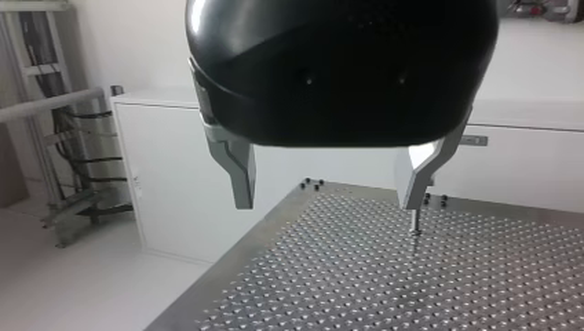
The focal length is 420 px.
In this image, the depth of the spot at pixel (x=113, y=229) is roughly 229 cm.
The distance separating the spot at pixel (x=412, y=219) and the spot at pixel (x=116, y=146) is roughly 197 cm.
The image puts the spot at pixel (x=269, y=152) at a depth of 146 cm.
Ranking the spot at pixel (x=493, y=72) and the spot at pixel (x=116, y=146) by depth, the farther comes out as the spot at pixel (x=116, y=146).
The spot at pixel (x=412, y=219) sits 66 cm from the camera.
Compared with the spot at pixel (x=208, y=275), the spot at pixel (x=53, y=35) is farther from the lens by 142 cm.
